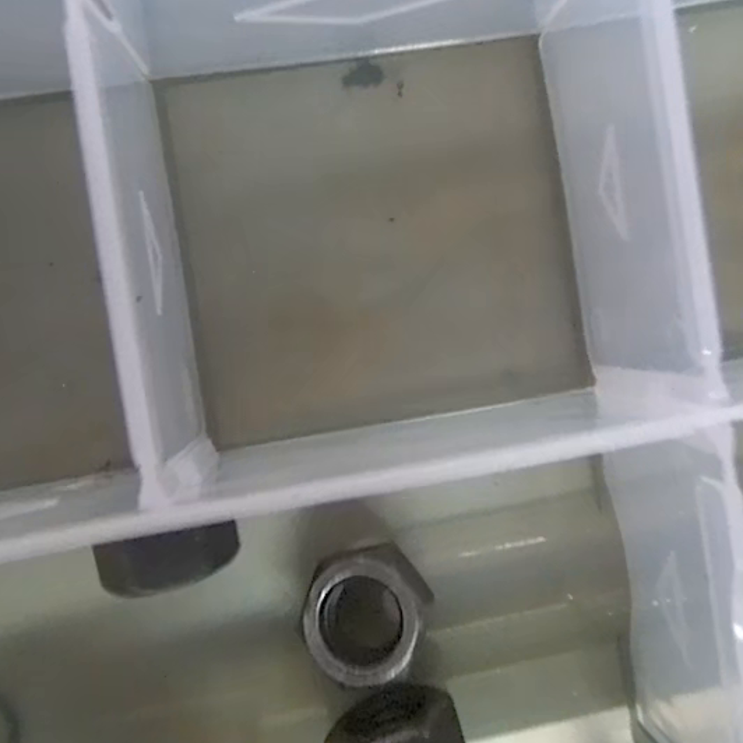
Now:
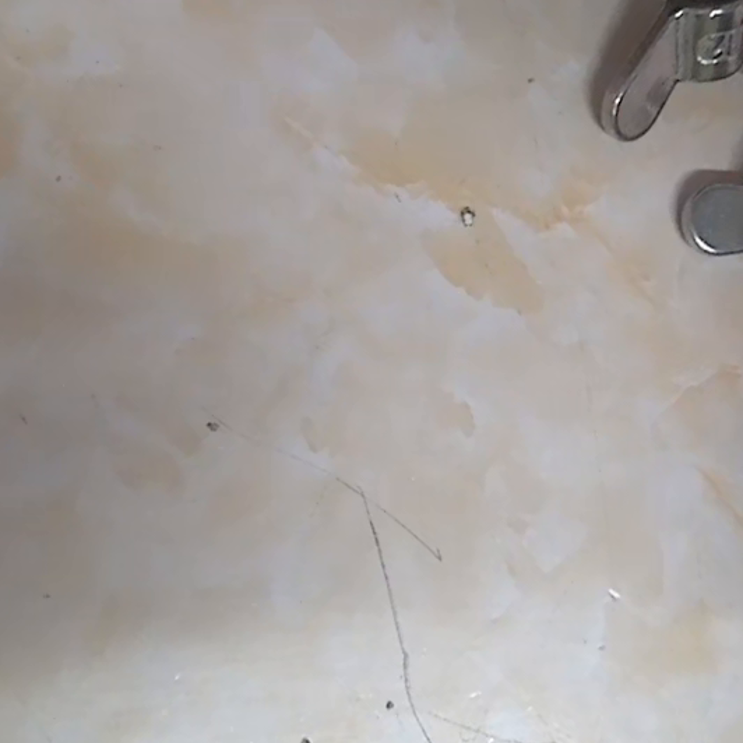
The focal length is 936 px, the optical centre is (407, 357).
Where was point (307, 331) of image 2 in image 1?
out of view
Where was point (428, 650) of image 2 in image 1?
out of view
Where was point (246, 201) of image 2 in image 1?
out of view
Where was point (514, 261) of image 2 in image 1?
out of view
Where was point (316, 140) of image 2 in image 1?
out of view
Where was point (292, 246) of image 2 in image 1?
out of view
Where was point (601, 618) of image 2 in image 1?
out of view
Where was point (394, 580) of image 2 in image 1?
out of view
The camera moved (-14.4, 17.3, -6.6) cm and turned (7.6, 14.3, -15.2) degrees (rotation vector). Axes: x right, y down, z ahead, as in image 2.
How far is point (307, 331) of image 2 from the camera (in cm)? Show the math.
Match in image 1: out of view, so can't triangulate
Estimated depth: about 17.9 cm
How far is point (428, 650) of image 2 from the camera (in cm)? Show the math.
Match in image 1: out of view, so can't triangulate
Estimated depth: about 18.5 cm
